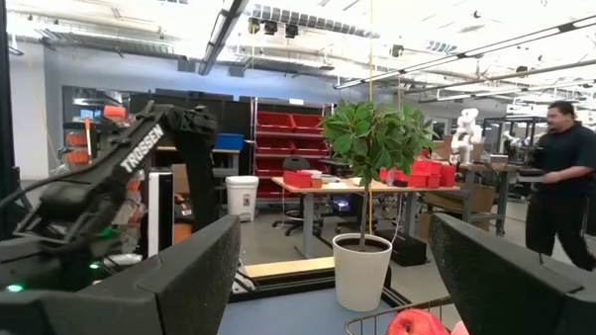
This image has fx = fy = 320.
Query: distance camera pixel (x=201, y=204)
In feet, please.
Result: around 2.1 feet
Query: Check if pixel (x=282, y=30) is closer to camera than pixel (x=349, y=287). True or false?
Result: false
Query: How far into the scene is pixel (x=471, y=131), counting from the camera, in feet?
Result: around 10.3 feet
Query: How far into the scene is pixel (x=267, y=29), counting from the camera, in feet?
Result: around 14.8 feet
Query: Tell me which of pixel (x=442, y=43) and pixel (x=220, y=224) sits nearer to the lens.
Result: pixel (x=220, y=224)
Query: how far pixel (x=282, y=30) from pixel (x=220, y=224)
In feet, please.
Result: around 16.8 feet
